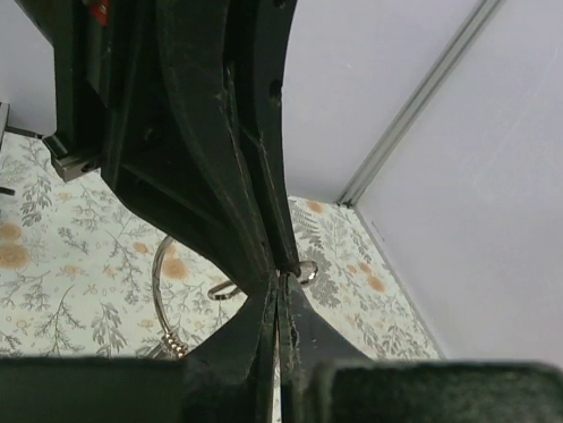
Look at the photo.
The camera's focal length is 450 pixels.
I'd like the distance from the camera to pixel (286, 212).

17.5 centimetres

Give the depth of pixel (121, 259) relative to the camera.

59.4 centimetres

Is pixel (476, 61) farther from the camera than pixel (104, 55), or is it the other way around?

pixel (476, 61)

